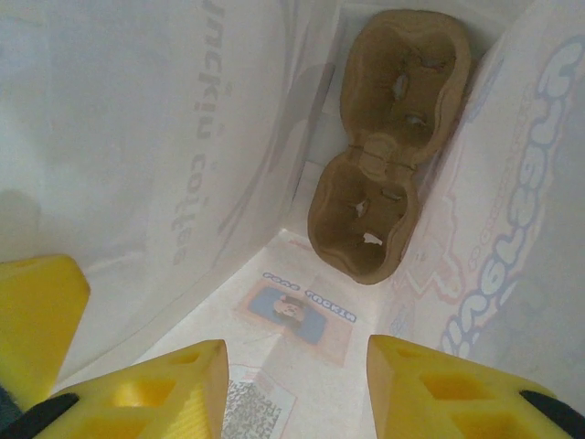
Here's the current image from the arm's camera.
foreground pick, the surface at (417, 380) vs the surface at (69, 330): surface at (417, 380)
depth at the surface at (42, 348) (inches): 3.5
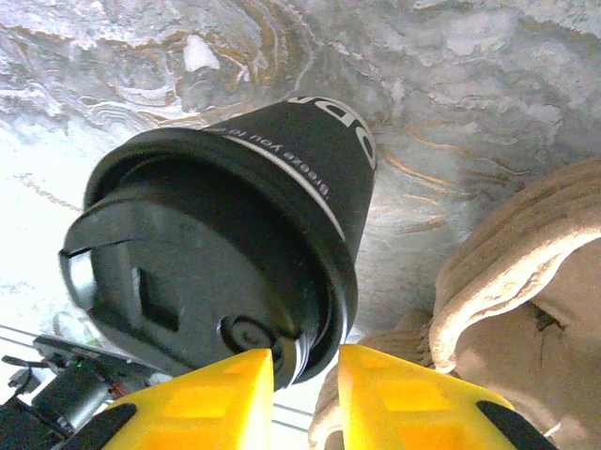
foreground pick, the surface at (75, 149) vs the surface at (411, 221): surface at (411, 221)
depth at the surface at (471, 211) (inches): 7.1
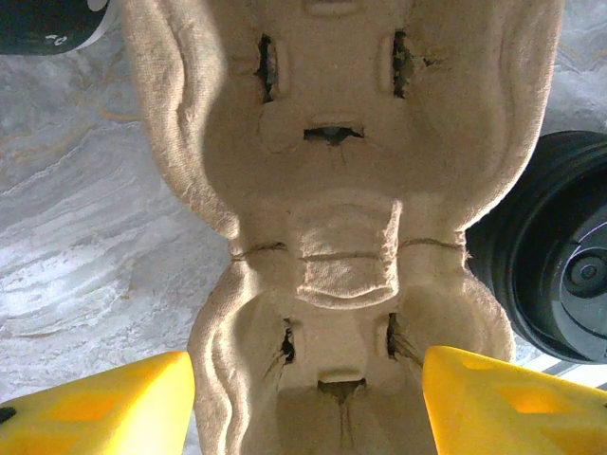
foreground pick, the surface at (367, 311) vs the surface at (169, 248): surface at (367, 311)
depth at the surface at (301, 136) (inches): 5.4
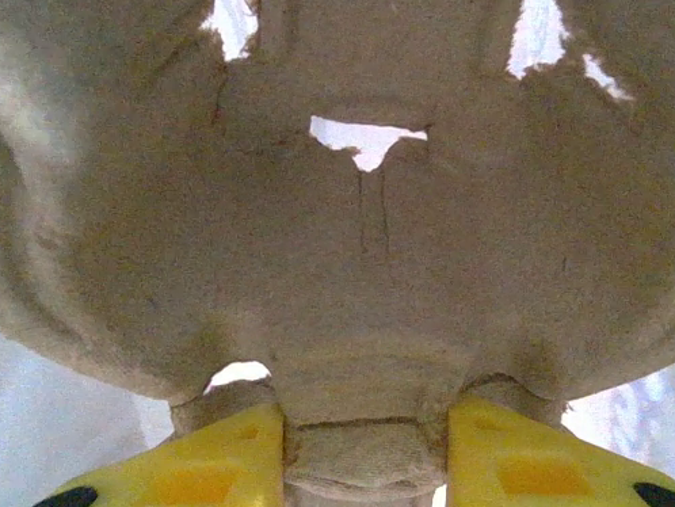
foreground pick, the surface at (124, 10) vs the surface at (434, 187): surface at (124, 10)
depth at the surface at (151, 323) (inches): 3.4
